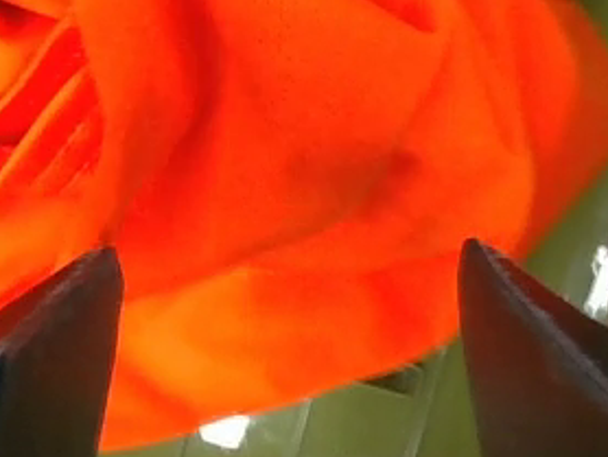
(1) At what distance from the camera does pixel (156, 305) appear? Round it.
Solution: Roughly 21 cm.
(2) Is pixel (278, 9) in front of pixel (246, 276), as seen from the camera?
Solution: Yes.
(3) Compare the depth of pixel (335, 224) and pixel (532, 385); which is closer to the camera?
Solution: Pixel (532, 385).
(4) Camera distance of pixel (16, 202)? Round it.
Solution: Roughly 18 cm.
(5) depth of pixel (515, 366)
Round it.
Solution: Roughly 12 cm.
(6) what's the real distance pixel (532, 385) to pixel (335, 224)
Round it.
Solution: Roughly 7 cm.
